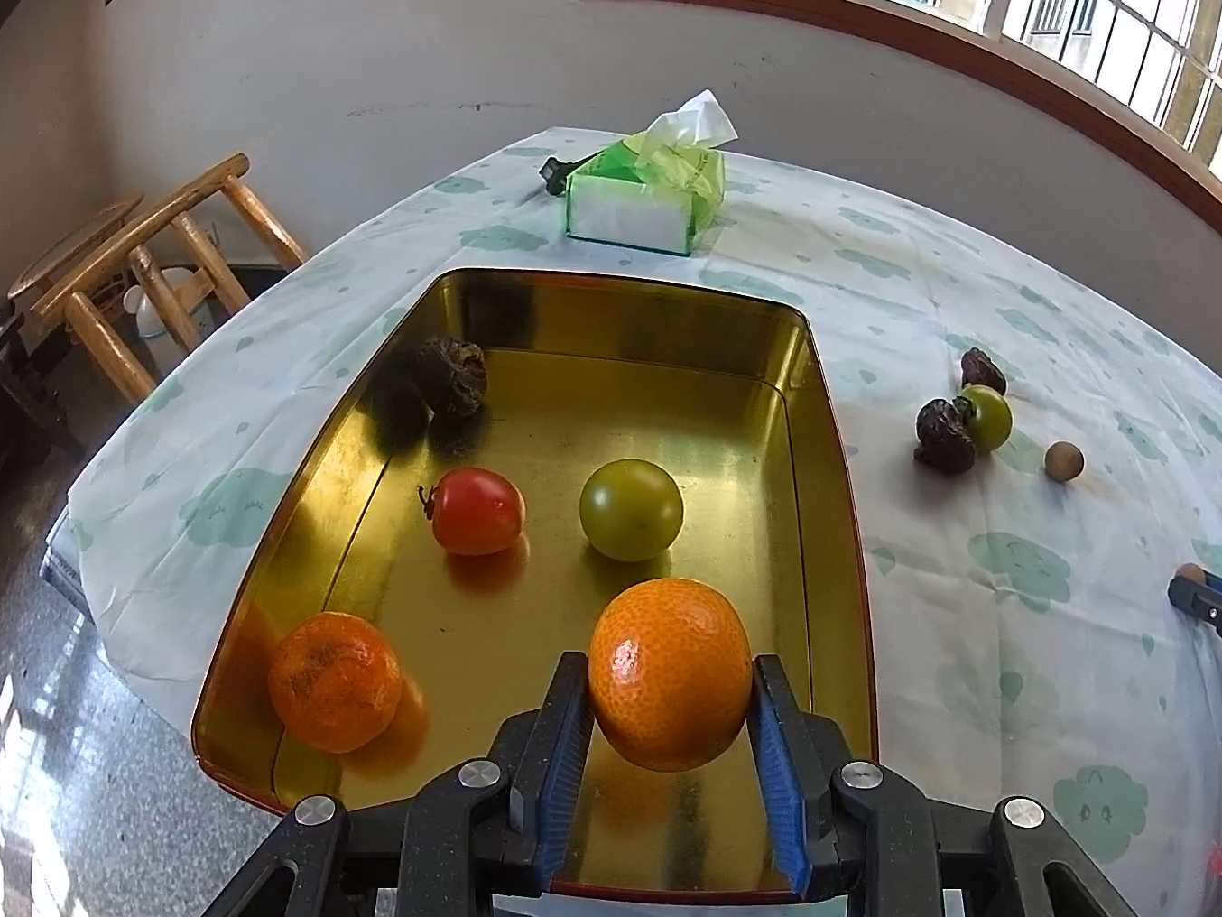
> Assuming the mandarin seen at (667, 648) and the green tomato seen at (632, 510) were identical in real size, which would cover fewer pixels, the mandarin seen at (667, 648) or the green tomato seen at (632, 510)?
the green tomato
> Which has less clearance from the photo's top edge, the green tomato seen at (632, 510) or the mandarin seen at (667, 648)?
the green tomato
